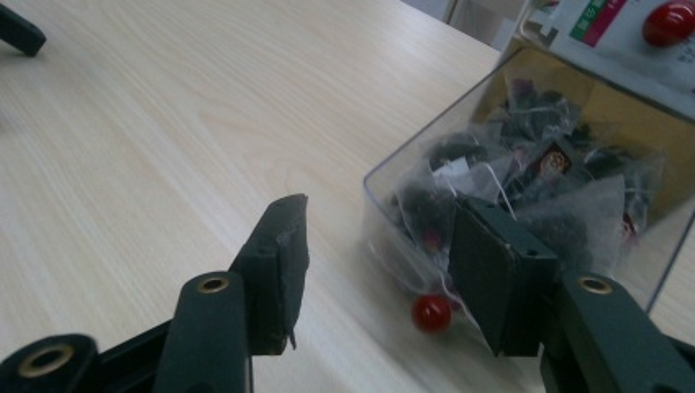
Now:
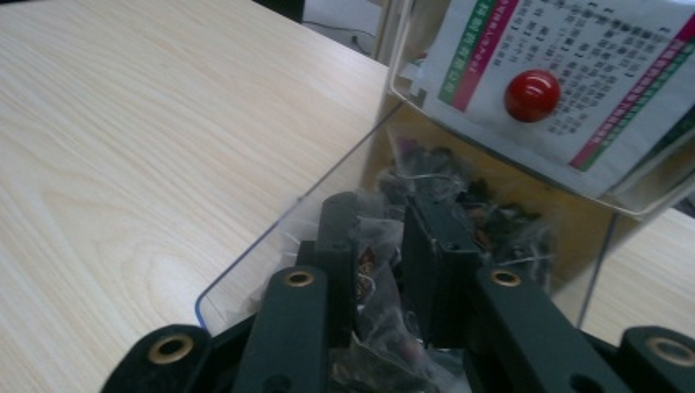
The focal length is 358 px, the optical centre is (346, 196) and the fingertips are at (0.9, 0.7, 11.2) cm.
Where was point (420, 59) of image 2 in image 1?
[548, 6]
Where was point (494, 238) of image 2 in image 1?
[596, 173]
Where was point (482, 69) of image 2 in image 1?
[621, 5]
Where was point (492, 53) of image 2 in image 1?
out of view
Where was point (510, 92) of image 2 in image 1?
[650, 22]
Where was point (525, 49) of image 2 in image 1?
out of view
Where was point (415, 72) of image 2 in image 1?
[549, 14]
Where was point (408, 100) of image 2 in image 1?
[537, 41]
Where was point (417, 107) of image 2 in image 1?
[544, 47]
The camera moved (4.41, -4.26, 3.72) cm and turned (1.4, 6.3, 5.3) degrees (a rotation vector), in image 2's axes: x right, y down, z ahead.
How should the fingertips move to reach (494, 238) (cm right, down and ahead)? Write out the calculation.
In image 1: (596, 173)
Lens distortion: small
With the camera's turn undone = (596, 173) rotated by (-1.4, -6.3, -5.3) degrees = (539, 163)
Shift in y = 163 - 238 = -75 px
Pixels from centre = 163 - 196 = -33 px
Depth = (focal length * move down - pixels from centre * move ahead) / shift = (358 * (-4.26) - (-33) * 3.72) / (-75) = (-1525.08 - (-122.76)) / (-75) = -1402.32 / (-75) = 18.7 cm
Right of the camera = (x - centre x) * depth / focal length = (494 - 346) * 18.7 / 358 = 7.7 cm
Down from the camera = (y - centre y) * depth / focal length = (238 - 196) * 18.7 / 358 = 2.2 cm
Offset = (right, down, depth) - fingertips = (7.7, 2.2, 18.7) - (0.9, 0.7, 11.2) = (6.8, 1.5, 7.5) cm
Between the fingers? no
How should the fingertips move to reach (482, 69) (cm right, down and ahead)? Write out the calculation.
In image 1: (621, 5)
Lens distortion: small
With the camera's turn undone = (621, 5) rotated by (-1.4, -6.3, -5.3) degrees = (544, 8)
Shift in x = 544 - 482 = 62 px
Pixels from centre = 544 - 346 = 198 px
Depth = (focal length * move right - pixels from centre * move ahead) / shift = (358 * 4.41 - 198 * 3.72) / 62 = (1578.78 - 736.56) / 62 = 842.22 / 62 = 13.6 cm
Right of the camera = (x - centre x) * depth / focal length = (482 - 346) * 13.6 / 358 = 5.2 cm
Down from the camera = (y - centre y) * depth / focal length = (69 - 196) * 13.6 / 358 = -4.8 cm
Offset = (right, down, depth) - fingertips = (5.2, -4.8, 13.6) - (0.9, 0.7, 11.2) = (4.3, -5.5, 2.4) cm
Between the fingers? no
